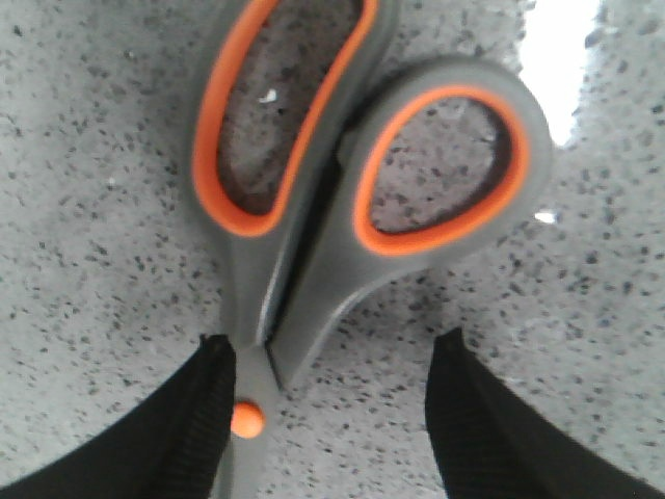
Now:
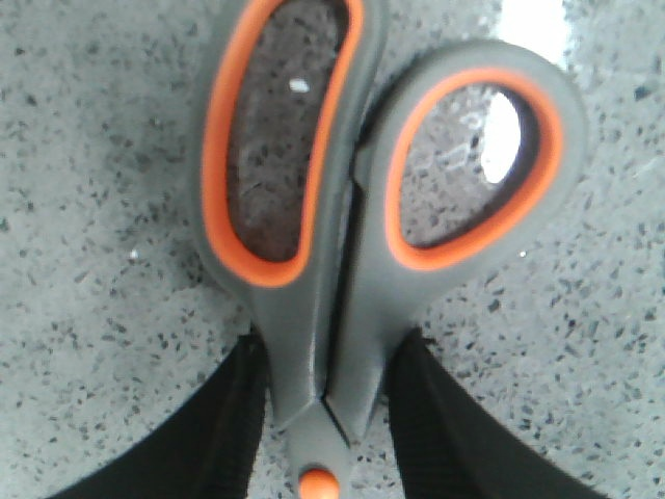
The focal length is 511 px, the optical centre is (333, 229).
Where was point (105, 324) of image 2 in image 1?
[88, 246]
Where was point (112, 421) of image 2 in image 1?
[96, 335]
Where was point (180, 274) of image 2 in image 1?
[154, 202]
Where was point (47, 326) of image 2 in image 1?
[36, 245]
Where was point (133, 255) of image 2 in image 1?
[111, 181]
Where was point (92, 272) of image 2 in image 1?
[75, 196]
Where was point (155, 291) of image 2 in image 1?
[131, 216]
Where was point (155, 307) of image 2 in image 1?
[132, 231]
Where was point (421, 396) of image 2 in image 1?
on the gripper
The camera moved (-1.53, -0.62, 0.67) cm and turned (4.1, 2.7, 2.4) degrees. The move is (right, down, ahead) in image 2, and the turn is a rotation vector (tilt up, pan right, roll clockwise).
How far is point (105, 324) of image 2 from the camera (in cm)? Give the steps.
In image 1: (88, 246)
Lens distortion: small
Without the rotation = (88, 246) rotated by (-4.1, -2.7, -2.4) degrees = (58, 295)
Parallax in x = 58 - 105 = -47 px
Pixels from centre = 58 - 333 = -275 px
Depth = (focal length · move right - pixels from centre · move ahead) / parallax = (511 · (-1.53) - (-275) · 0.67) / (-47) = (-781.83 - (-184.25)) / (-47) = -597.58 / (-47) = 12.7 cm
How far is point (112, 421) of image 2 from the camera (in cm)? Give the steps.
In image 1: (96, 335)
Lens distortion: small
Without the rotation = (96, 335) rotated by (-4.1, -2.7, -2.4) degrees = (67, 388)
Parallax in x = 67 - 112 = -45 px
Pixels from centre = 67 - 333 = -266 px
Depth = (focal length · move right - pixels from centre · move ahead) / parallax = (511 · (-1.53) - (-266) · 0.67) / (-45) = (-781.83 - (-178.22)) / (-45) = -603.61 / (-45) = 13.4 cm
